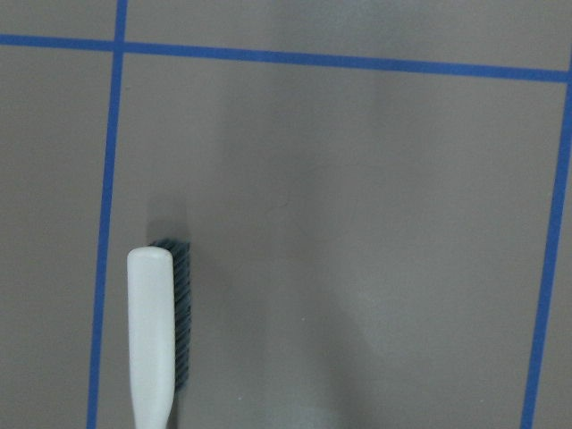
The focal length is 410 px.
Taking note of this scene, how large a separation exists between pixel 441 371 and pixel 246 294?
0.189 metres

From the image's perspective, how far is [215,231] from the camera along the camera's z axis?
387 millimetres

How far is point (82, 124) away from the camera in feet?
1.293

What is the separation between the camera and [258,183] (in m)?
0.380

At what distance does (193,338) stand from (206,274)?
0.063 meters

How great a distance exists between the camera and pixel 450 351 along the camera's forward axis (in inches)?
14.57

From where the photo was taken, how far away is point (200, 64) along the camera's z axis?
380 millimetres

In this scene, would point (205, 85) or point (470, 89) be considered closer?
point (470, 89)

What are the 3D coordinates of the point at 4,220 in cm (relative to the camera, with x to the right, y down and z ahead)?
(-27.9, 0.7, 40.7)

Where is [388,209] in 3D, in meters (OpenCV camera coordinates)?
(0.090, -0.003, 0.369)

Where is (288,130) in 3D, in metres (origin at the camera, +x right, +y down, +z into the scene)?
(0.001, -0.075, 0.375)

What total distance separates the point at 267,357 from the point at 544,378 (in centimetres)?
24.7

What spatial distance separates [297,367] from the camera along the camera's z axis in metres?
0.385

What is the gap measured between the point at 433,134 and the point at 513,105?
0.071 m

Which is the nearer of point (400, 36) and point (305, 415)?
point (400, 36)

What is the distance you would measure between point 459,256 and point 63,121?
1.279 feet

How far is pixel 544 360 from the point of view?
14.26 inches

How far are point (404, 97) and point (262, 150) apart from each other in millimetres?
134

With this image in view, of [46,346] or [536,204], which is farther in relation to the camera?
[46,346]

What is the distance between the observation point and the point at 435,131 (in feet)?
1.187

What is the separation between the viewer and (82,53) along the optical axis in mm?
391
